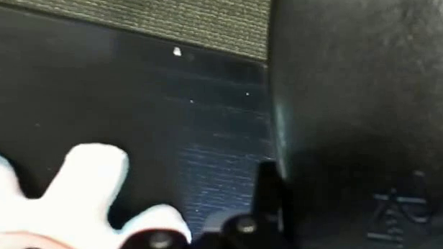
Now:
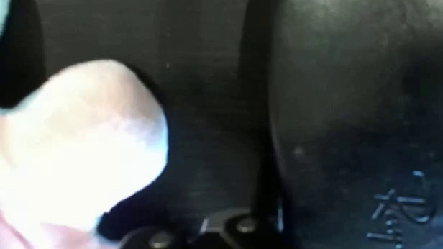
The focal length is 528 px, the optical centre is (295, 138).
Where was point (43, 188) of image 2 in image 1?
out of view
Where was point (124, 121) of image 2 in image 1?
hidden
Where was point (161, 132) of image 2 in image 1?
hidden
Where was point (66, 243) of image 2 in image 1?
out of view
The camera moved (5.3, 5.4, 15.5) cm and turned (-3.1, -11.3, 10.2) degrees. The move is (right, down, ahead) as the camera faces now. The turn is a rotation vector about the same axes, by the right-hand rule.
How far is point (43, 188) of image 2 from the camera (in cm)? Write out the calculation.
In image 1: out of view, so can't triangulate
Depth ~ 15.0 cm
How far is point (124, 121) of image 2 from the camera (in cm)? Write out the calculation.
In image 1: hidden, so can't triangulate
Depth ~ 16.1 cm
